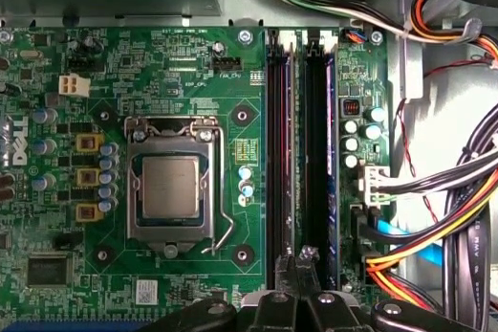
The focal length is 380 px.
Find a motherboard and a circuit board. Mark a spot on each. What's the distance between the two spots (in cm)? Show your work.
Motherboard: at (149, 164), depth: about 20.0 cm
Circuit board: at (59, 259), depth: about 20.0 cm
Difference across the image: about 7.1 cm
Depth difference = 20.0 - 20.0 = 0.0 cm
Total distance = sqrt(difference across the image^2 + depth difference^2) = sqrt(7.1^2 + 0.0^2) = 7.1 cm
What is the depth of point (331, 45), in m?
0.188
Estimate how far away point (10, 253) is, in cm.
20.2
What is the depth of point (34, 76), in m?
0.207
